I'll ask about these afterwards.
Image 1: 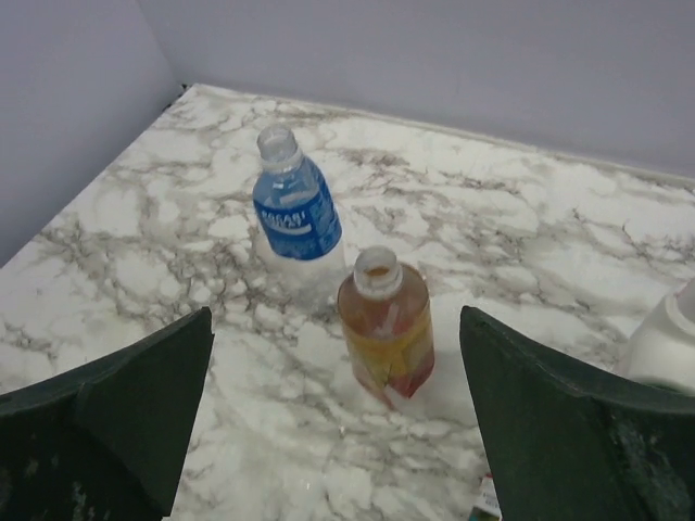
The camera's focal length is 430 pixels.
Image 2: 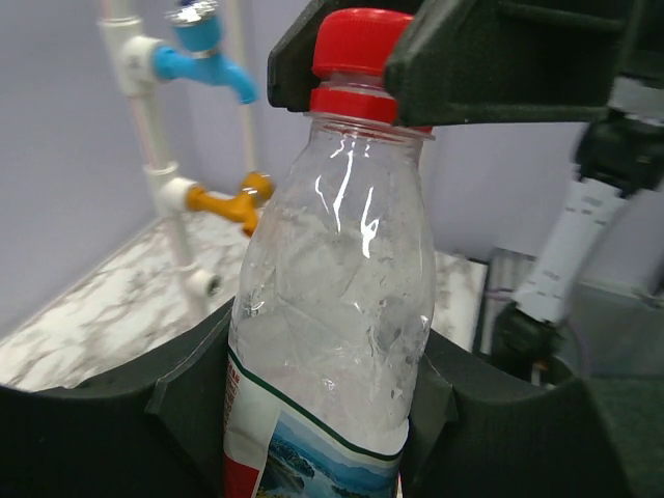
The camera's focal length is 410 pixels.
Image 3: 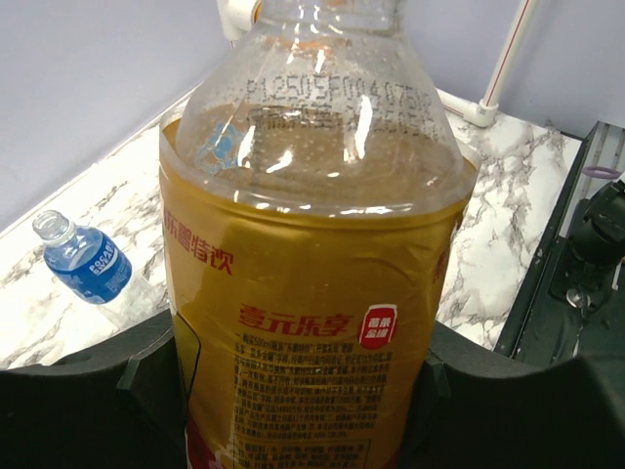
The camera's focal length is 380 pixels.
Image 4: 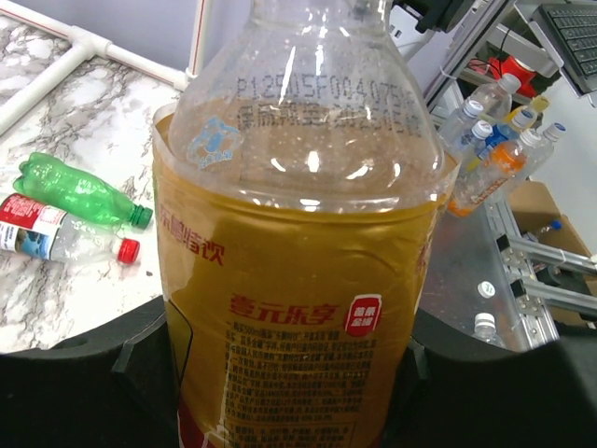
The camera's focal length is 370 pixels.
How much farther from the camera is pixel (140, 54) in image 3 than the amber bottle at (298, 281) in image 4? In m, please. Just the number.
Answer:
0.614
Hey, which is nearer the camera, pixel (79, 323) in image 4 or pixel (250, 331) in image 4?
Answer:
pixel (250, 331) in image 4
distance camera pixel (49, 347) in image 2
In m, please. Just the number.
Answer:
0.652
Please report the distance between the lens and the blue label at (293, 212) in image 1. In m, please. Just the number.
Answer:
0.323
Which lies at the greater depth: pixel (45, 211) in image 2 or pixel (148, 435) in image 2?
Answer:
pixel (45, 211) in image 2
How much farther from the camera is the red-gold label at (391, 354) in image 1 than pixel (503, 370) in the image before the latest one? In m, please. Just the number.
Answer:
0.232
